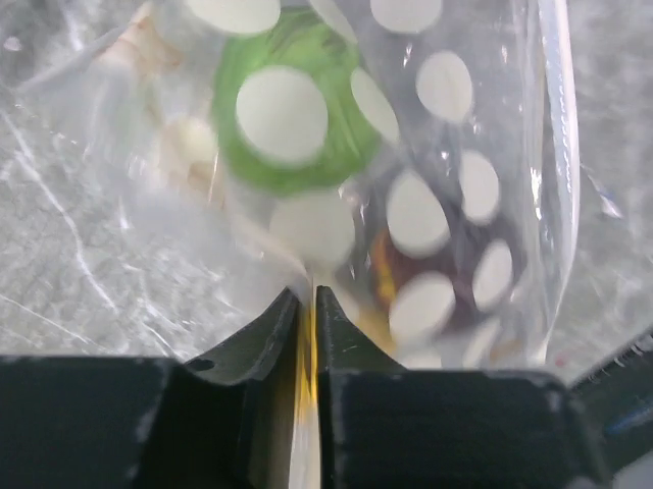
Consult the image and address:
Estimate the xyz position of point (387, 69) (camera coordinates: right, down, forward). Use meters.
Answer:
(0.034, -0.096, 0.215)

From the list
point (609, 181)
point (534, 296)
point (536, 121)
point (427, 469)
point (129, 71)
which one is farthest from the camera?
point (534, 296)

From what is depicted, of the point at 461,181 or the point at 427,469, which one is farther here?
the point at 461,181

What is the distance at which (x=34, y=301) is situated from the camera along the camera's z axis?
10.03 inches

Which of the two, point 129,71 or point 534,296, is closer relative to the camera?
point 129,71

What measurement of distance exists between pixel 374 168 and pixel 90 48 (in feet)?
0.53

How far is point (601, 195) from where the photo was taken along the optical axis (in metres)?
0.26

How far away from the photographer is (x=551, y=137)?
0.24 m

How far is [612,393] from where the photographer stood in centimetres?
33.0

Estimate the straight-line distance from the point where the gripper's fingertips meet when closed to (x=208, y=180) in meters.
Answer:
0.12

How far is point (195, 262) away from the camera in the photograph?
253 mm

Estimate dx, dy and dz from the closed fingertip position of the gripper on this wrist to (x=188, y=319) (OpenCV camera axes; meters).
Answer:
(-0.087, 0.031, 0.120)

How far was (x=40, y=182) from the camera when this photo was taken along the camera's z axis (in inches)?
8.87

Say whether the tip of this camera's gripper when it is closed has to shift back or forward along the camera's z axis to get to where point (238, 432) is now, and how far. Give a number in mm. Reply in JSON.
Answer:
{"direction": "back", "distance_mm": 97}

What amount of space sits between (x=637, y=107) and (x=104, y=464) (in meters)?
0.31

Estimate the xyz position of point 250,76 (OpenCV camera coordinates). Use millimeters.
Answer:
(-38, -87, 204)

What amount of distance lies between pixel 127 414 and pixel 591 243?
31.3cm

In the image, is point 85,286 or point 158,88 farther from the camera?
point 85,286

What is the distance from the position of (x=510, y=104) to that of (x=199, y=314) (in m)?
0.23

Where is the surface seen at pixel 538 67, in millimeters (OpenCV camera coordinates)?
(120, -101, 222)

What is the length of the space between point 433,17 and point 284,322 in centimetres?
18.7

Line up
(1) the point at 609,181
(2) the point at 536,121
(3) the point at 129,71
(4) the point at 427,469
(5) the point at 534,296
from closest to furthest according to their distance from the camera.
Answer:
(4) the point at 427,469, (3) the point at 129,71, (2) the point at 536,121, (1) the point at 609,181, (5) the point at 534,296

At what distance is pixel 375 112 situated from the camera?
0.22 metres

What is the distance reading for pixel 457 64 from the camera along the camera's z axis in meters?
0.22

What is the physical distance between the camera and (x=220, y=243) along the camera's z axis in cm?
25.0

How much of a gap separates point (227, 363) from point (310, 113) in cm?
16.0

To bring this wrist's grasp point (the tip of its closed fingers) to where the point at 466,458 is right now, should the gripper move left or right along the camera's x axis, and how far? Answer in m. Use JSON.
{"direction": "right", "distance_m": 0.016}
